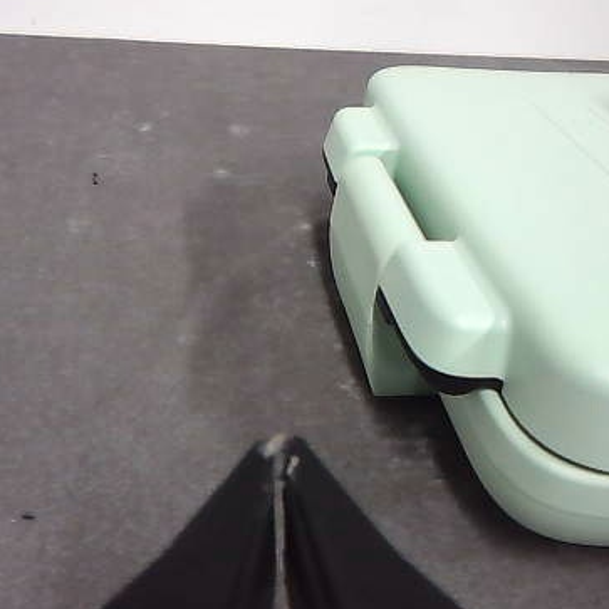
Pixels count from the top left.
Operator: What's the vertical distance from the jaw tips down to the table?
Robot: The drop is 112 mm.
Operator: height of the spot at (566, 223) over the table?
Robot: It's 87 mm up.
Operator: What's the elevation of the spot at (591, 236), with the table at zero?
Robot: Its height is 87 mm.
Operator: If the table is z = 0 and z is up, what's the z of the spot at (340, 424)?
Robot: Its height is 0 mm.
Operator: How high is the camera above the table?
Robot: The camera is at 204 mm.
